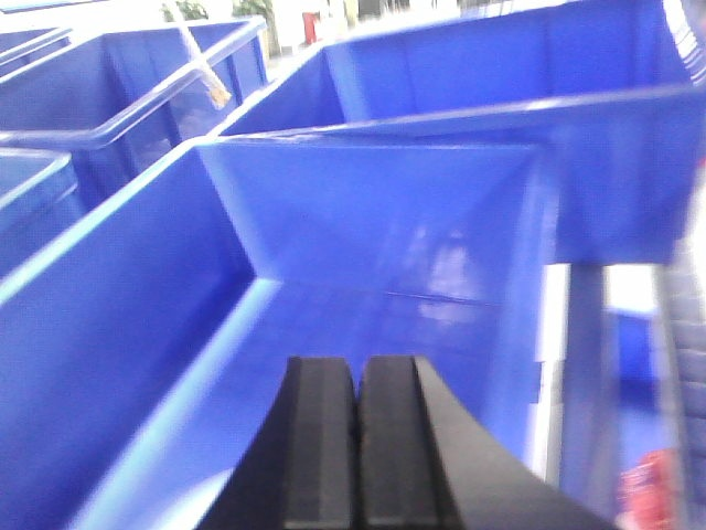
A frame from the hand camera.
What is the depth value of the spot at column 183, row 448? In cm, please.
Maybe 45.2 cm.
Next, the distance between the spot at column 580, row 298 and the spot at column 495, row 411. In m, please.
0.299 m
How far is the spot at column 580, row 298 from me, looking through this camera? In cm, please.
Looks like 51.5 cm.
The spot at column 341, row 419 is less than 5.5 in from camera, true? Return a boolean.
true
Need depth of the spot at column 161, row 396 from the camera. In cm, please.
The depth is 50.2 cm.
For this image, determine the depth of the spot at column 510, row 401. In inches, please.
9.9 in, roughly.
